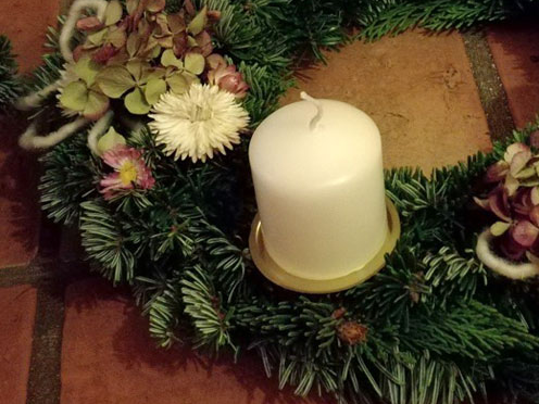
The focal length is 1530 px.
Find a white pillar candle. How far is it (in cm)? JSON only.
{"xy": [320, 188], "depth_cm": 66.9}
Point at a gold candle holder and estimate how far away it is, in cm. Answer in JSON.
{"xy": [322, 283], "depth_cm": 69.5}
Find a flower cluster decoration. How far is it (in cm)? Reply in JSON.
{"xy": [153, 85], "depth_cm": 74.2}
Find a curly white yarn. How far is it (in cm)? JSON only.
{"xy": [55, 86], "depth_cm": 76.1}
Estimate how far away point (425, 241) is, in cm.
72.1
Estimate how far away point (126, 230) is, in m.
0.723
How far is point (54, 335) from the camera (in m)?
0.756
